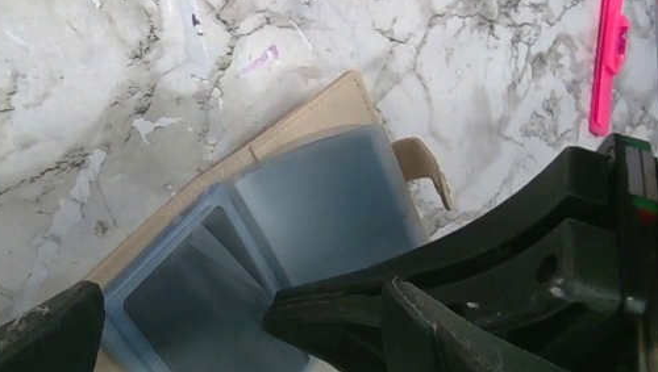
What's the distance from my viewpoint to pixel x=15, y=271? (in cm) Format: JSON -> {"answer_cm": 16.2}
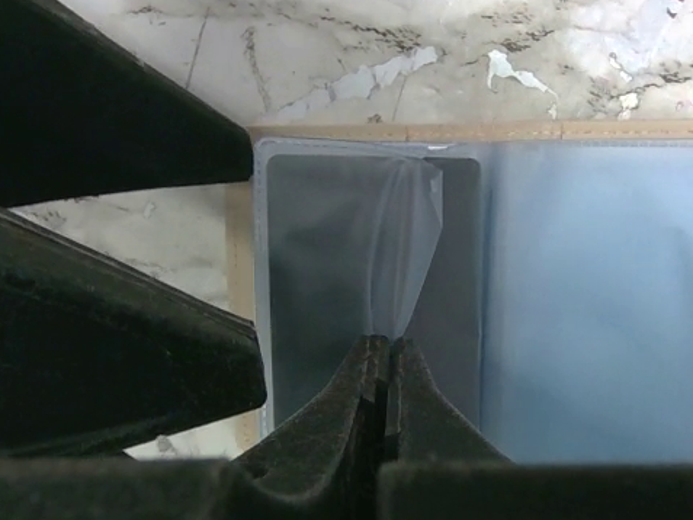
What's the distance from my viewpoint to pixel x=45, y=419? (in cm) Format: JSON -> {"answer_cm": 8.9}
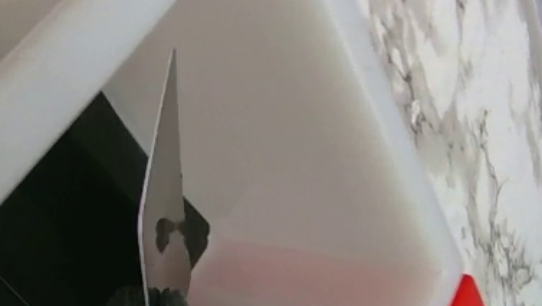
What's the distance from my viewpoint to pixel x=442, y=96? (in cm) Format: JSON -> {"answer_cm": 33.5}
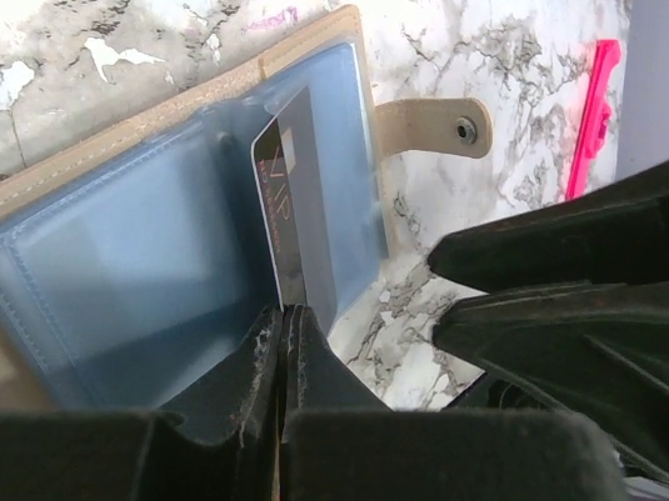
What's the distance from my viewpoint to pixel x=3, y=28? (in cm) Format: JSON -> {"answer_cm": 10.7}
